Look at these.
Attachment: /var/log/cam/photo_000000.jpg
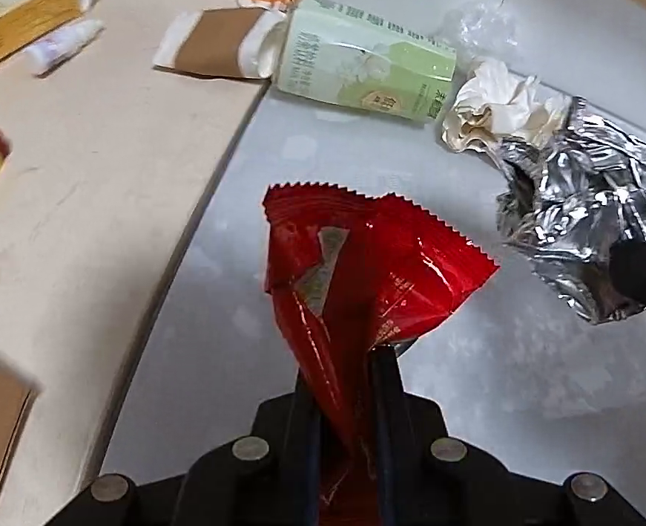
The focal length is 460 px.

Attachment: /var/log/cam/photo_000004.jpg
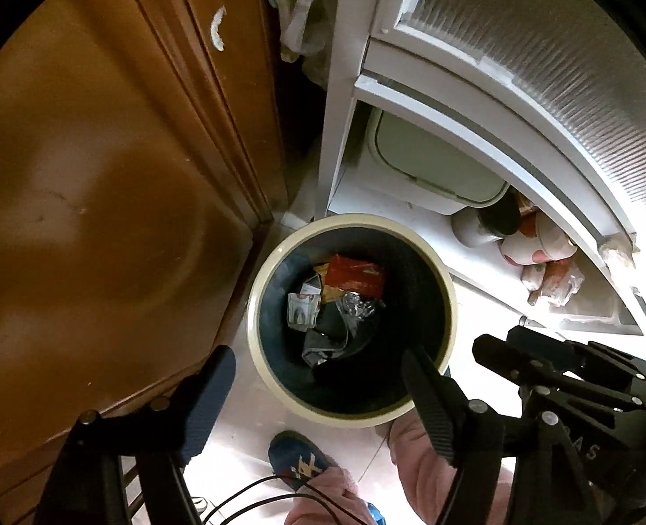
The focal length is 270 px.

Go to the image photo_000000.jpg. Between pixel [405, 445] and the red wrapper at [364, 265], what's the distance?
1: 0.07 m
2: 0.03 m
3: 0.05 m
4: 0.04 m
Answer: 3
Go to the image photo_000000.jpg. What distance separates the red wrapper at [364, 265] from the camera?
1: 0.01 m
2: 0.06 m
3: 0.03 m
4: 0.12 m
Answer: 4
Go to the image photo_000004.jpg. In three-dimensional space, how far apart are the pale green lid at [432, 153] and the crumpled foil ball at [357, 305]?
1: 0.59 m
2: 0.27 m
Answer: 2
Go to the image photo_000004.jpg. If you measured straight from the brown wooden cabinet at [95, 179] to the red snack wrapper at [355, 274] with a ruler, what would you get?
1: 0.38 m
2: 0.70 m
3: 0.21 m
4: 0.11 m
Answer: 1
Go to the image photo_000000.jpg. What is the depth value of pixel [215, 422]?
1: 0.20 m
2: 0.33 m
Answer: 1
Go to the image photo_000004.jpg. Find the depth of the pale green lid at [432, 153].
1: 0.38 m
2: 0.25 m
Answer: 2
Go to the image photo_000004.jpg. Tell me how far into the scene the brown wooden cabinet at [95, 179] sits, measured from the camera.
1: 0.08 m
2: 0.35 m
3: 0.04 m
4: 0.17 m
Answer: 1
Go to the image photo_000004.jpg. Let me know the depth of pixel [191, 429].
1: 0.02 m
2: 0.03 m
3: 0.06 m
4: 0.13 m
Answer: 3
